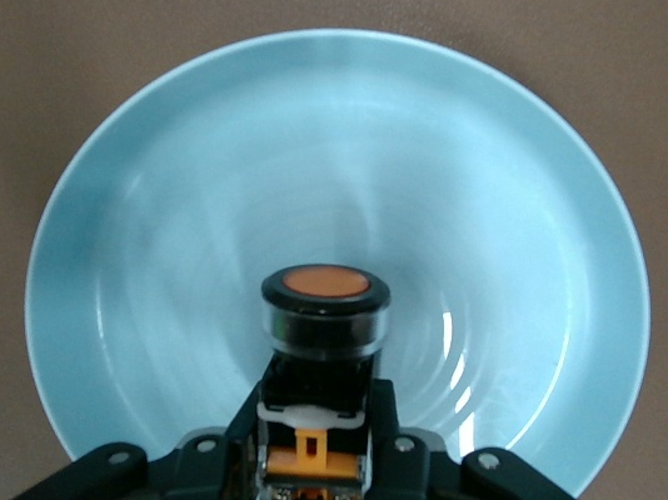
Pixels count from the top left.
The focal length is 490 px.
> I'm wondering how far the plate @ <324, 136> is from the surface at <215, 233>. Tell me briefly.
~46 millimetres
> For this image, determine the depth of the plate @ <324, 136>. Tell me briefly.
Somewhere near 143 millimetres.
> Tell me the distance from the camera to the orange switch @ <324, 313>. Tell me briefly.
About 118 millimetres from the camera.
